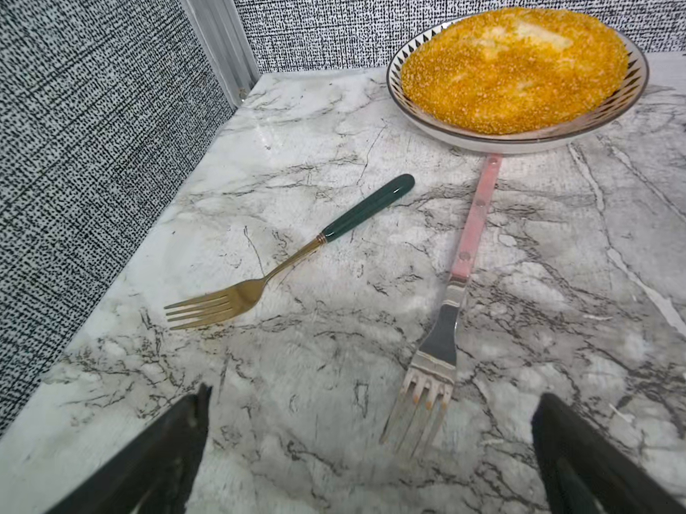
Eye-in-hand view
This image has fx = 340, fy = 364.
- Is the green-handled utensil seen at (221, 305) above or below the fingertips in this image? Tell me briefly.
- The green-handled utensil seen at (221, 305) appears above the fingertips in the image.
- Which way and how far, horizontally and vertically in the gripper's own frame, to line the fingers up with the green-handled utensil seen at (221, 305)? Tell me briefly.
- You'd move 0.092 metres to the left and 0.060 metres down.
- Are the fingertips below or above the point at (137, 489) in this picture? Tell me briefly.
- In the picture, the fingertips are above the point at (137, 489).
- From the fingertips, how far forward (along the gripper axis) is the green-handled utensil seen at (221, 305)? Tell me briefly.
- Around 0.111 metres forward.
